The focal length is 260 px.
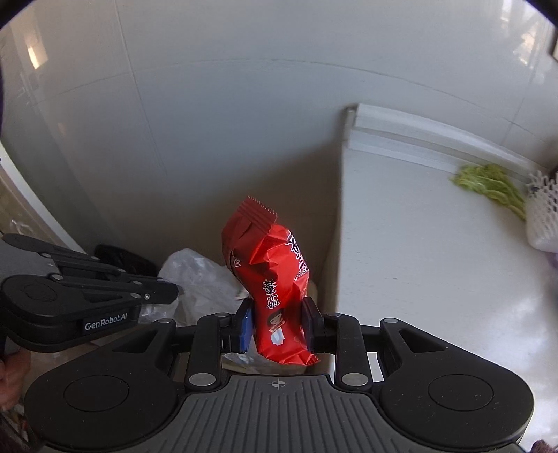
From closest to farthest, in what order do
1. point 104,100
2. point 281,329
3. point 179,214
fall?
point 281,329 < point 104,100 < point 179,214

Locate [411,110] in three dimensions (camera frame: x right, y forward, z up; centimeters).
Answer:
(17.5, 28.6, 17.9)

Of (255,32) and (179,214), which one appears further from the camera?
(179,214)

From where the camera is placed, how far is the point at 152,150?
1.403ft

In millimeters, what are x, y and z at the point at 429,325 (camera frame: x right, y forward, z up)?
(133, 197, -75)

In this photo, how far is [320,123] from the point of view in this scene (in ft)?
1.109

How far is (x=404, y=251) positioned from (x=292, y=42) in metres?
0.275

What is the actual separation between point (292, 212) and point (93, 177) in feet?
1.638

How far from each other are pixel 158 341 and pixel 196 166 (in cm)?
43.5

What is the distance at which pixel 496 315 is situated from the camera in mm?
197

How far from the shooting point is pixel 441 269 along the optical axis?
0.230 m

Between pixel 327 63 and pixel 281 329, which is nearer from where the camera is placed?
pixel 281 329

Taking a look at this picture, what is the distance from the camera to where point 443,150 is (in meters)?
0.301

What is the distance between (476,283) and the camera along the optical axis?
219 mm

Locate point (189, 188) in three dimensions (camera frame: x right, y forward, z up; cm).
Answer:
(-19.0, 50.2, 11.2)

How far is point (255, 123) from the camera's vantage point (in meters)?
0.359

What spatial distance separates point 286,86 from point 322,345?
32.4 cm

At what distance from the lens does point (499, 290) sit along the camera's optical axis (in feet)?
0.699

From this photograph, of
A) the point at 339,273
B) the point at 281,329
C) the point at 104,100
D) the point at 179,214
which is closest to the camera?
the point at 281,329

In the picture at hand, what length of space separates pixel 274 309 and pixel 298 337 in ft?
0.066

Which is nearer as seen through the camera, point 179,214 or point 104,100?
point 104,100

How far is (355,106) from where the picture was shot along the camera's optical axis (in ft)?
0.991

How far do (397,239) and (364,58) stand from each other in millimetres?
220
